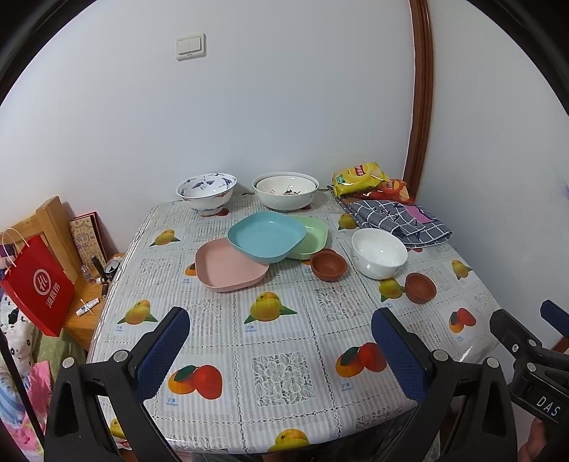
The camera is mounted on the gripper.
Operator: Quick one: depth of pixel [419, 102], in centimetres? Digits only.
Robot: 56.6
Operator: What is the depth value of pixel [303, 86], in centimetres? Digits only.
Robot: 55.0
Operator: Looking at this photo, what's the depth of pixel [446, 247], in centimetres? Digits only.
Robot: 49.5
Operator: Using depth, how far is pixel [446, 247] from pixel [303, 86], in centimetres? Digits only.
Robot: 64.8
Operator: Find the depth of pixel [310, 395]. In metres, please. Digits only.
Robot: 0.245
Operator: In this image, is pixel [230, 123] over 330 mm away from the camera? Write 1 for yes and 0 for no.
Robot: 1
